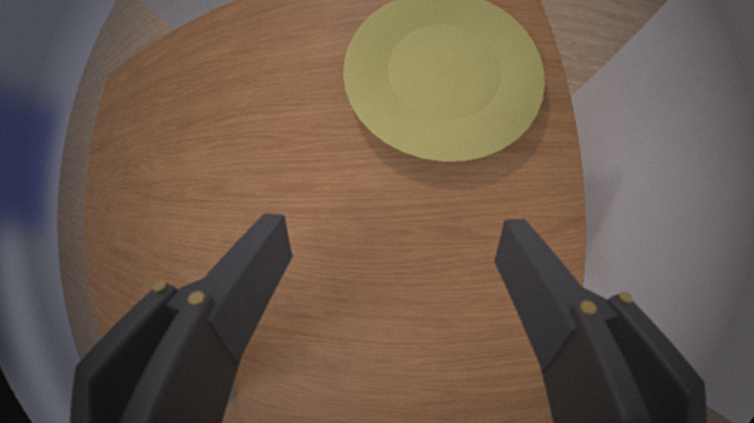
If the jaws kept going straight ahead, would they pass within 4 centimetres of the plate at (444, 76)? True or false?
False.
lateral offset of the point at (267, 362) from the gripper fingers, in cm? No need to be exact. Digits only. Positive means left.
16
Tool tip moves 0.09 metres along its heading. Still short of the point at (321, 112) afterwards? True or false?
True.
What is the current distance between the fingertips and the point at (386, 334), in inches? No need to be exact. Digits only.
8
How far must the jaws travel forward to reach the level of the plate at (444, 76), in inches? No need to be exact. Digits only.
8
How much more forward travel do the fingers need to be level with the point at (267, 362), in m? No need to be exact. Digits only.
0.07
